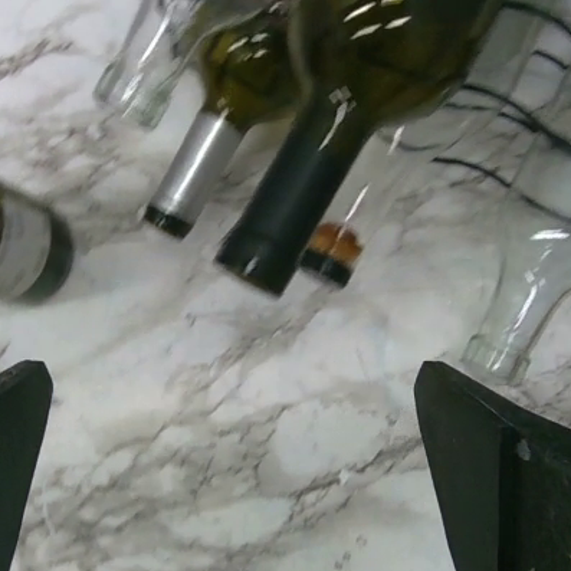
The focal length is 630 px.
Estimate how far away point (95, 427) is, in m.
0.401
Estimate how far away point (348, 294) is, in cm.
37.5
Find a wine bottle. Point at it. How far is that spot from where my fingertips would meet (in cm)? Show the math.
Where the fingertips would meet: pixel (234, 377), depth ≈ 14.9 cm
Wine bottle: pixel (246, 62), depth ≈ 33.9 cm
Ahead = object depth - fingertip depth = 33.9 - 14.9 = 19.0 cm
Right of the fingertips ≈ 0.0 cm
Down from the fingertips ≈ -14.7 cm
Total distance = sqrt(ahead^2 + right^2 + down^2) = sqrt(19.0^2 + 0.0^2 + (-14.7)^2) = 24.0 cm
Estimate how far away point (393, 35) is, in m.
0.215
